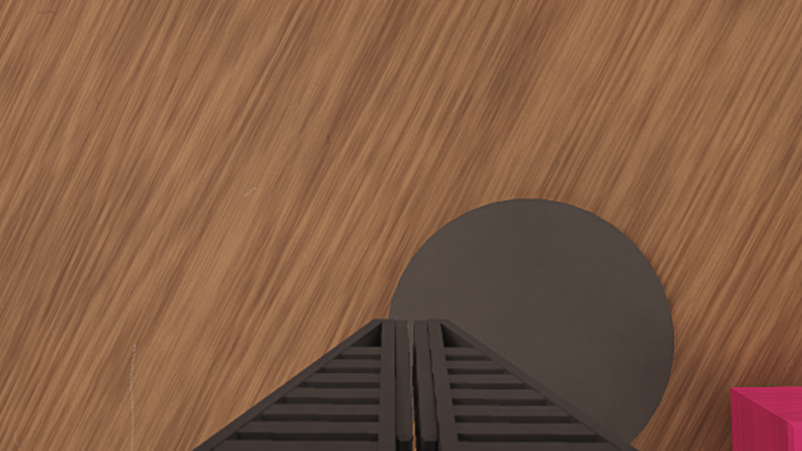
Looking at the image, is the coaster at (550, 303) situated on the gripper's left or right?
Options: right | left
right
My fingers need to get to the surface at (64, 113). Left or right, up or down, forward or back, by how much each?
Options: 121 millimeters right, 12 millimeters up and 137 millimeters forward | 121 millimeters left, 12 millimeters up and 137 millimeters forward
121 millimeters left, 12 millimeters up and 137 millimeters forward
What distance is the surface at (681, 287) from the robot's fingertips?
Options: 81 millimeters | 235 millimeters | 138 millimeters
138 millimeters
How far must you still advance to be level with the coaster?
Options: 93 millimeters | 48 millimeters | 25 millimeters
93 millimeters
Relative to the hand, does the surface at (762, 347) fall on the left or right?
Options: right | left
right
